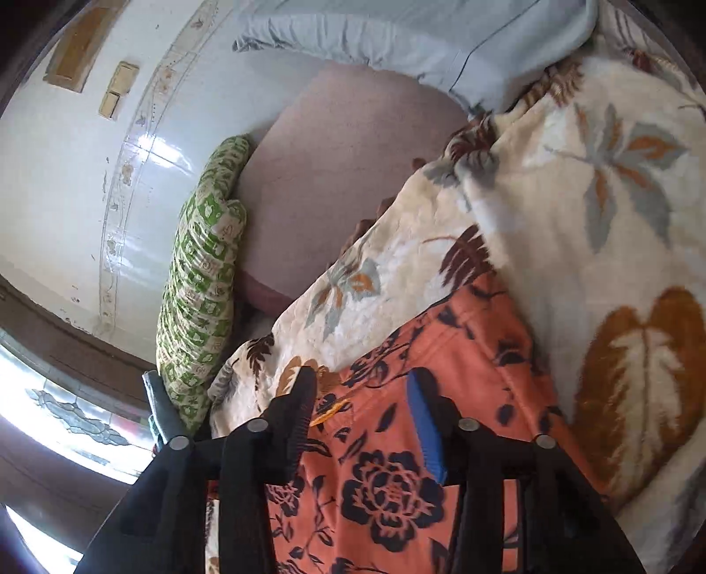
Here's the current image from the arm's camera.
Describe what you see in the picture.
A tilted view shows dark gripper jaws over an orange cloth with black flowers, with a leaf-patterned blanket, a green and white patterned bundle and a pale blue-grey pillow-like item nearby.
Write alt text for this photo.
A two-jawed gripper reaches toward patterned fabric on a bed beside a tiled wall.
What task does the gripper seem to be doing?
Handling or folding cloth
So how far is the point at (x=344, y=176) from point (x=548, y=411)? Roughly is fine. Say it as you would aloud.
thirty-six centimetres
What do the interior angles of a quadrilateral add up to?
360 degrees
